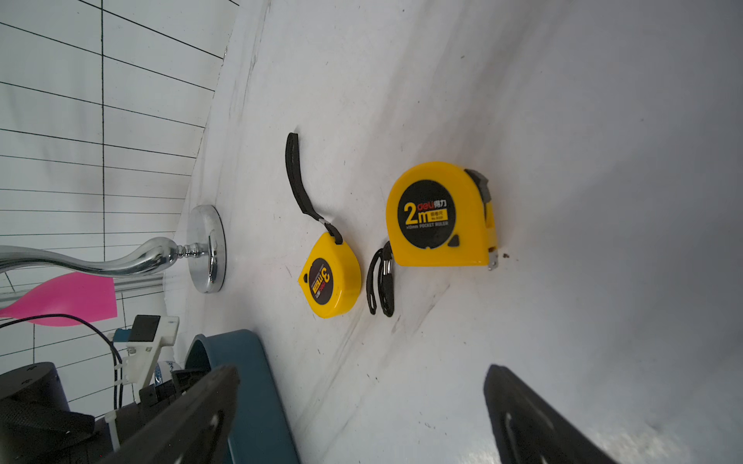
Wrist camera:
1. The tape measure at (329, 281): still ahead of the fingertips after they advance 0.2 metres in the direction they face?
nope
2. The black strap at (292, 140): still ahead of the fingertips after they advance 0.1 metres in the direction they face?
yep
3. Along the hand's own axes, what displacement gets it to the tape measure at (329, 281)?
You'd move 2.7 centimetres left, 3.3 centimetres down and 10.1 centimetres forward.
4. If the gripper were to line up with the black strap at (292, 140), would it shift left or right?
Should be left.
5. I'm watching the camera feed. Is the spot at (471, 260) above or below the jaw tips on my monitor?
The spot at (471, 260) appears above the jaw tips in the frame.
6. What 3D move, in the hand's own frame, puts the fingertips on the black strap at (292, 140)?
Using the gripper's own axes, the move from the fingertips to the black strap at (292, 140) is 7.2 centimetres left, 4.7 centimetres up and 21.2 centimetres forward.
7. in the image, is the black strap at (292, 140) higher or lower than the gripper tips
In the image, the black strap at (292, 140) appears higher than the gripper tips.
